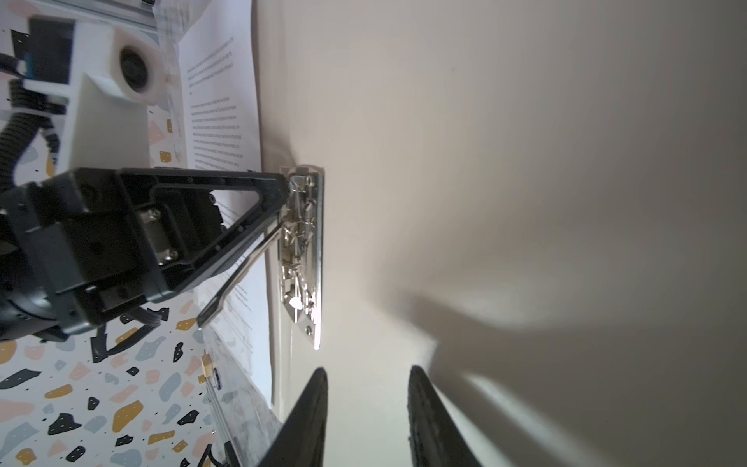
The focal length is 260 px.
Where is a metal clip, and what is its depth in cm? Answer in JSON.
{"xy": [299, 244], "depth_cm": 15.4}
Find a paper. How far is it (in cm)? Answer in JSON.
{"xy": [216, 64], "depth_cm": 22.4}
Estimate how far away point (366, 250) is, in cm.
11.1
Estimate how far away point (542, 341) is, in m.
0.067
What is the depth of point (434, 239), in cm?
8.5
